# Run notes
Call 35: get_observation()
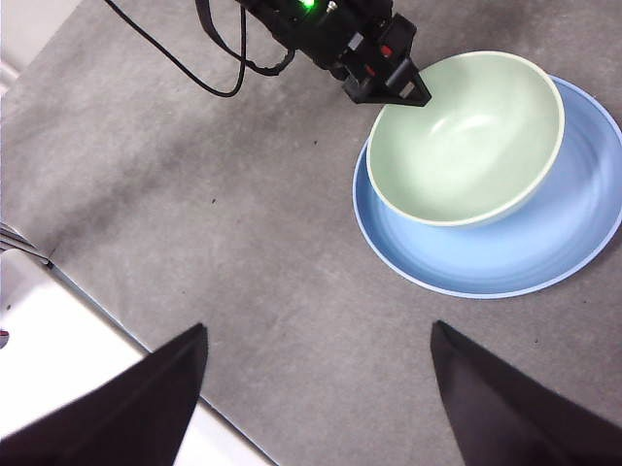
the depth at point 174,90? 0.554 metres or so.
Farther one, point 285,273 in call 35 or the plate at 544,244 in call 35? Point 285,273 in call 35 is farther.
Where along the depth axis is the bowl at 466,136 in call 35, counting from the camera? Roughly 0.366 metres from the viewpoint.
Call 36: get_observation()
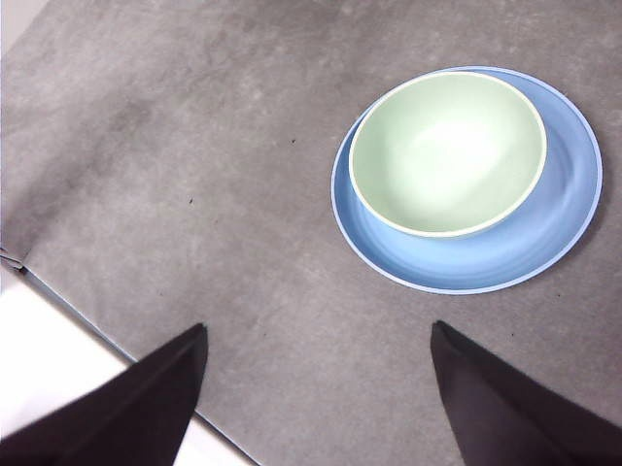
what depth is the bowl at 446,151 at The camera is 0.383 metres from the bowl at 446,151.
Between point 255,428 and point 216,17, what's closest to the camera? Closer: point 255,428
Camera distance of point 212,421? It's 0.358 metres away.
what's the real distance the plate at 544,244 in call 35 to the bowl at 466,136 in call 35 Estimated: 0.107 metres.
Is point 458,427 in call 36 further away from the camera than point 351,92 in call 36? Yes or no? No.
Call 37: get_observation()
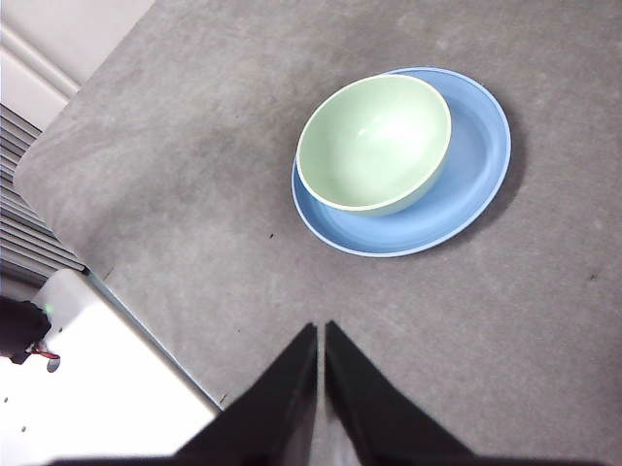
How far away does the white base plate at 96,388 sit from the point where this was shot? Depth: 0.450 metres.
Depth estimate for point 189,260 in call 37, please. Around 0.477 metres.
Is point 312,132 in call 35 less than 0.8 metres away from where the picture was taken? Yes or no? Yes.
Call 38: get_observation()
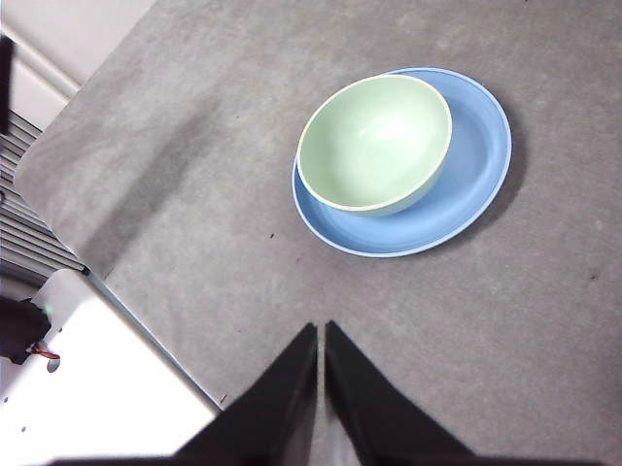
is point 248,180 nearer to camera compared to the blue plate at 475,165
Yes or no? No.
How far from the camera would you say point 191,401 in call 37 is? That's 0.402 metres.
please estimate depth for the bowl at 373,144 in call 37 It's 0.440 metres away.
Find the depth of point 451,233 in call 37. Estimated at 0.362 metres.
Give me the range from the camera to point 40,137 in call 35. Roughly 0.619 metres.
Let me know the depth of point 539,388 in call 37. Estimated at 0.304 metres.
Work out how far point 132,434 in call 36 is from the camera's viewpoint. 0.083 metres or so.
